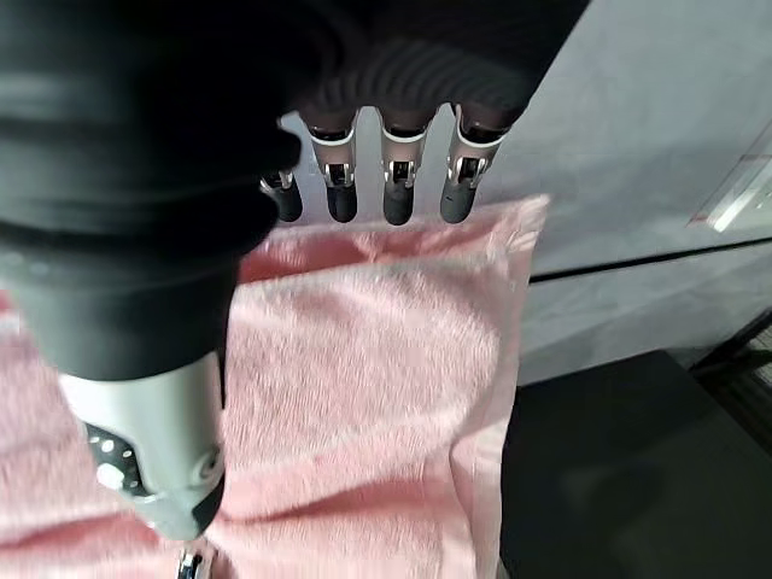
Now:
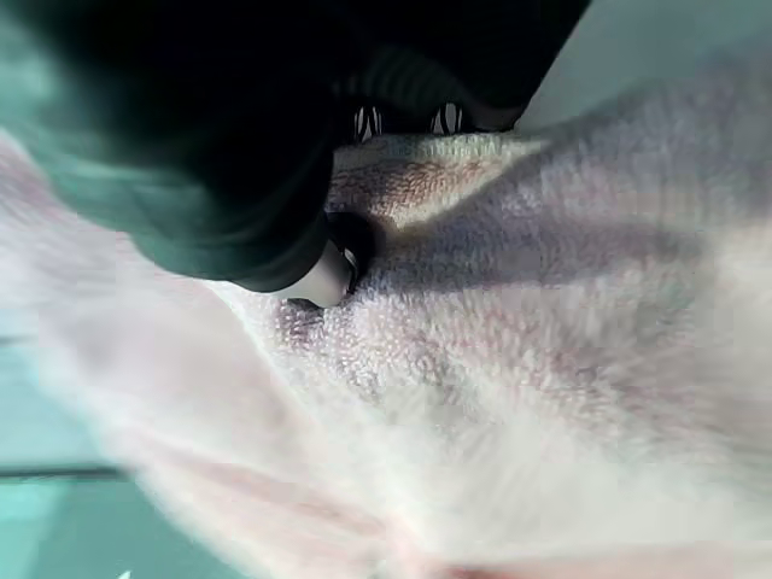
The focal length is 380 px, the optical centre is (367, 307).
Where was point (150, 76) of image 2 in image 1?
on the gripper
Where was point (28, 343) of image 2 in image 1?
out of view
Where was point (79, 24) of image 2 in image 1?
on the gripper
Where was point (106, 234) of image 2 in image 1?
out of view
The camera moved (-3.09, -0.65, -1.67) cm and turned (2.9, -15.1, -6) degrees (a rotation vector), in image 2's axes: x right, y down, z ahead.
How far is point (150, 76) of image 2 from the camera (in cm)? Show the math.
In image 1: it moves with the camera, so can't triangulate
Estimated depth ≈ 3.9 cm
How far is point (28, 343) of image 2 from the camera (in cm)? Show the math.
In image 1: out of view, so can't triangulate
Estimated depth ≈ 15.0 cm
